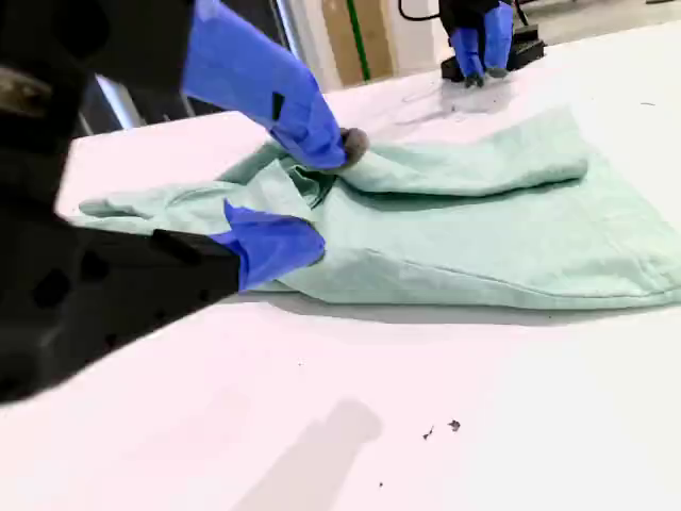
Straight-line distance, the spot at 294,19 to the shirt @ 480,224? 79.2 inches.
dist the spot at 261,313 to the spot at 488,417? 4.0 inches.
For this image, determine the depth of the shirt @ 480,224. 7.4 inches.
distance from camera to the spot at 605,274? 5.6 inches.
Tell me the distance between the camera and the spot at 188,326. 7.4 inches.
Report the depth value at the spot at 261,313. 7.2 inches.
Say how far the spot at 605,274 is from the spot at 188,326. 6.1 inches.
Figure out the depth difference between the spot at 294,19 and the closer spot at 268,442 69.8 inches.
